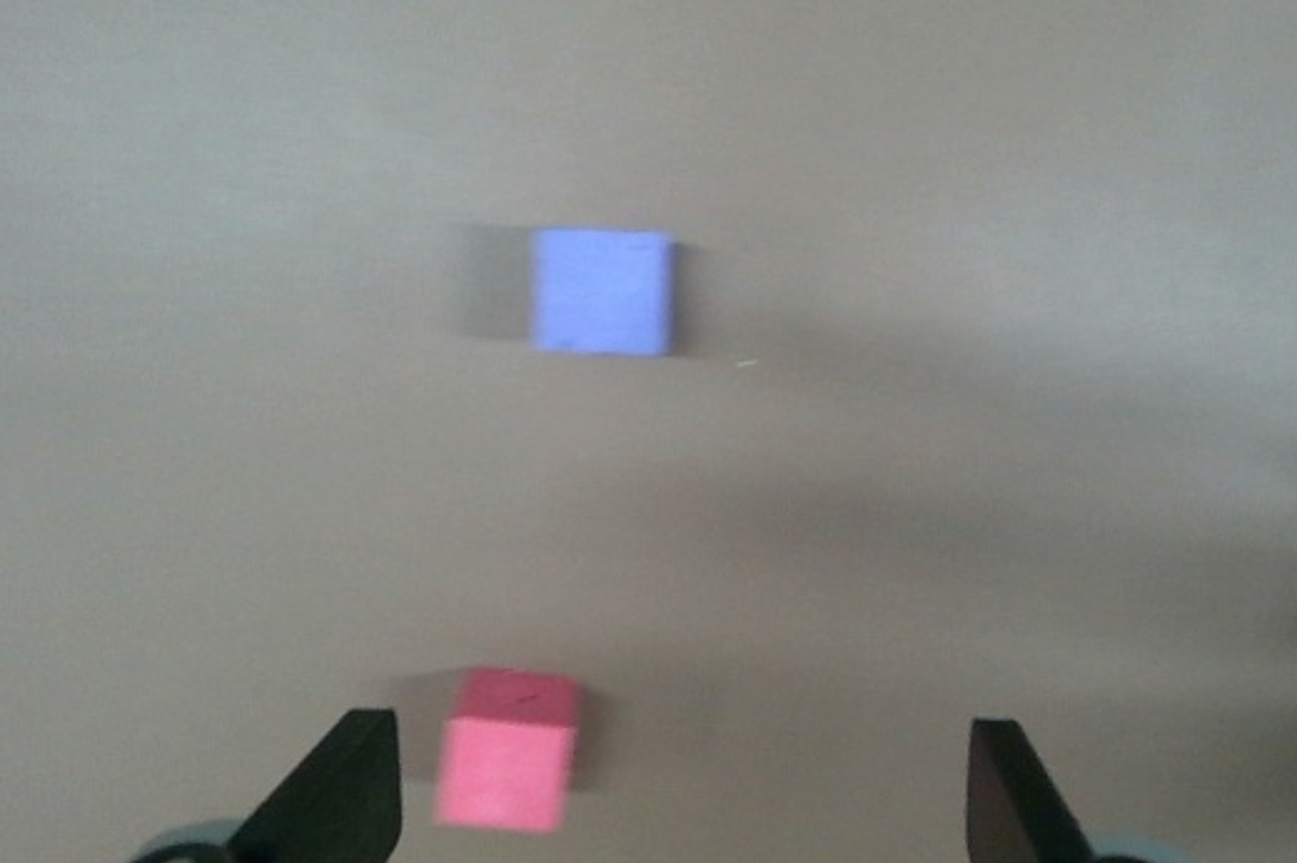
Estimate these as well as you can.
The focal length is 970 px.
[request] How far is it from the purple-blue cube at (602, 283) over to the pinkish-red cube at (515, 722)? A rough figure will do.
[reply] 23 cm or so.
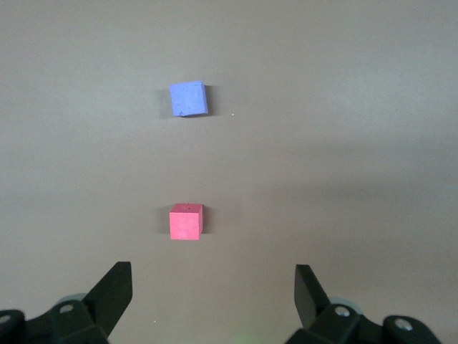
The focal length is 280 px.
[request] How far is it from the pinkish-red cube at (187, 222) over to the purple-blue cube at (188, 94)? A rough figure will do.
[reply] 25 cm or so.
